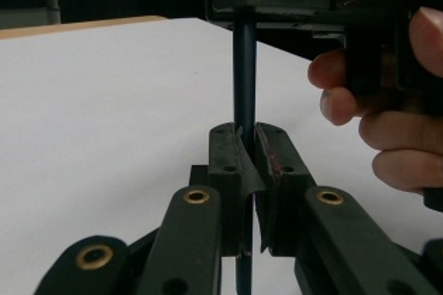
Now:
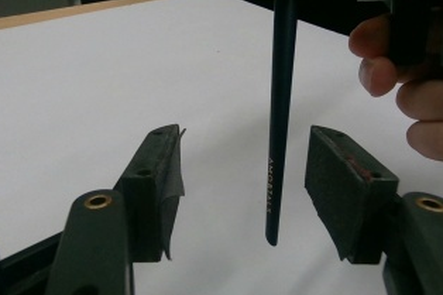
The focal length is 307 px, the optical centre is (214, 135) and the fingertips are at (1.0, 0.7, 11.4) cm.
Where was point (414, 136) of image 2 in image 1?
[379, 166]
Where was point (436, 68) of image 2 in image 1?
[392, 101]
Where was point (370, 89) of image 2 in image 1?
[331, 118]
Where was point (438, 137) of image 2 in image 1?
[401, 165]
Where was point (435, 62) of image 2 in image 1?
[390, 94]
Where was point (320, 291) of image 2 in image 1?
out of view
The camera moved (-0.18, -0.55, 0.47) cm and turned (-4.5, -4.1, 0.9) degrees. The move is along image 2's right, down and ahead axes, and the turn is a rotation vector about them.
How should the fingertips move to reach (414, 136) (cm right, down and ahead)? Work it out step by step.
Match in image 1: (379, 166)
Lens distortion: small
With the camera's turn undone = (379, 166) rotated by (4.5, 4.1, -0.9) degrees = (408, 140)
Parallax in x = 408 - 414 = -6 px, too small to triangulate
Depth ≈ 14.8 cm
Right of the camera = (x - centre x) · depth / focal length = (414 - 214) · 14.8 / 307 = 9.6 cm
Down from the camera = (y - centre y) · depth / focal length = (136 - 135) · 14.8 / 307 = 0.0 cm
Offset = (right, down, depth) - fingertips = (9.6, 0.0, 14.8) - (1.0, 0.7, 11.4) = (8.6, -0.7, 3.4) cm
Would closing now pinch that exact spot? no
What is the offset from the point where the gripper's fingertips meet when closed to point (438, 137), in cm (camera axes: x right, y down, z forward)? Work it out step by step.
Match in image 1: (401, 165)
Lens distortion: small
With the camera's turn undone = (401, 165) rotated by (4.5, 4.1, -0.9) degrees = (432, 138)
Parallax in x = 432 - 438 = -6 px, too small to triangulate
Depth ≈ 13.6 cm
Right of the camera = (x - centre x) · depth / focal length = (438 - 214) · 13.6 / 307 = 9.9 cm
Down from the camera = (y - centre y) · depth / focal length = (137 - 135) · 13.6 / 307 = 0.1 cm
Offset = (right, down, depth) - fingertips = (9.9, 0.1, 13.6) - (1.0, 0.7, 11.4) = (8.9, -0.6, 2.2) cm
Would closing now pinch that exact spot? no
